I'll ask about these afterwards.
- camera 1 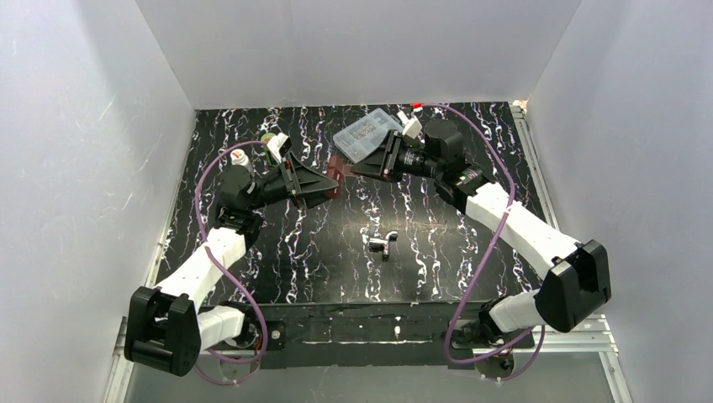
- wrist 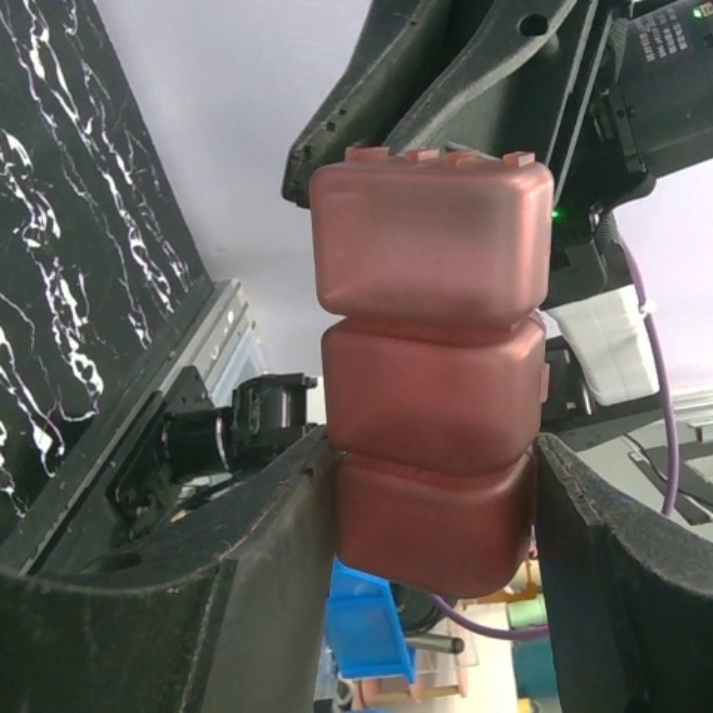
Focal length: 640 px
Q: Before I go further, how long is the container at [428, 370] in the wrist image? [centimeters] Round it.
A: 8 centimeters end to end.
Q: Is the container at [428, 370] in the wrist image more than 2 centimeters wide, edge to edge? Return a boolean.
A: True
